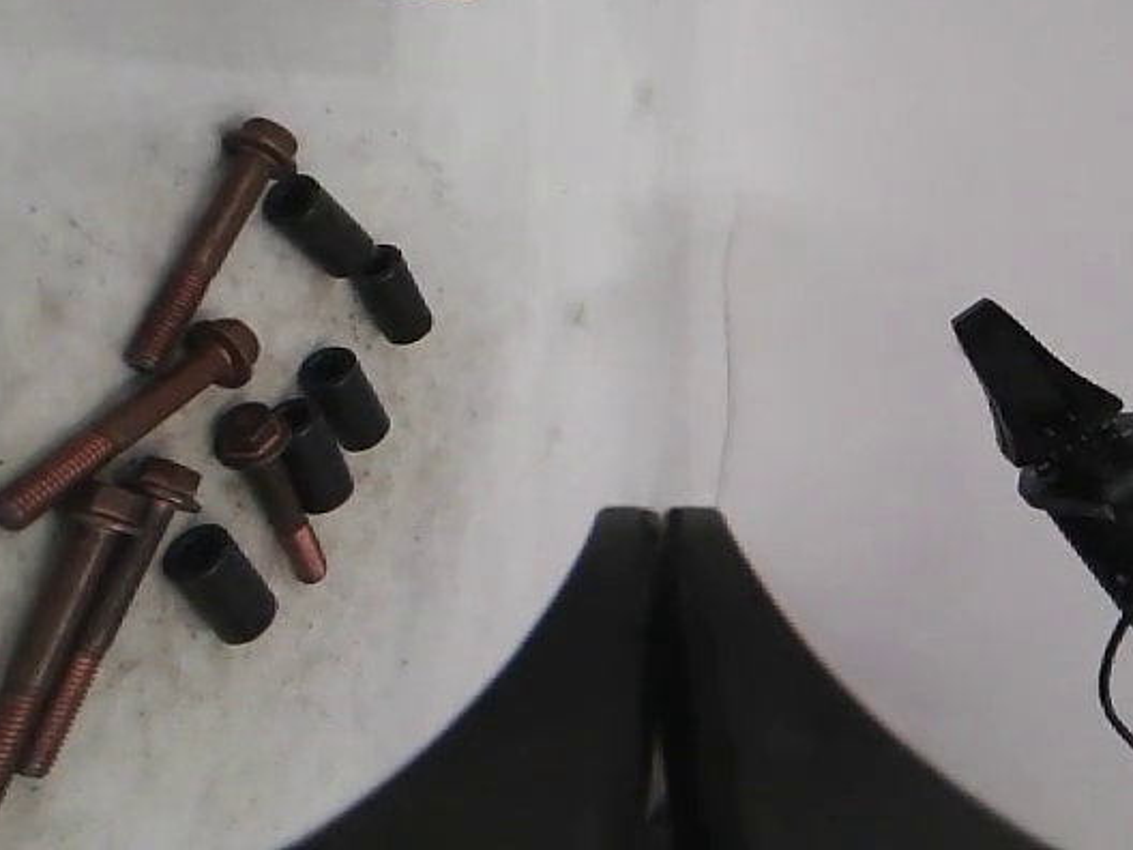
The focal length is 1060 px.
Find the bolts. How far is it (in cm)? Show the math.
Pixel: (204, 250)
Edge pixels: (161, 365), (271, 123)
Span in pixels = sqrt((271 - 161)^2 + (365 - 123)^2) = 266 px
Real span ≈ 7.0 cm
Depth = focal length * real span / span in pixels = 1060 * 7.0 / 266 = 27.9 cm
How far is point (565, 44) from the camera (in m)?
0.504
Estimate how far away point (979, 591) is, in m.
0.754
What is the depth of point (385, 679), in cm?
39.2
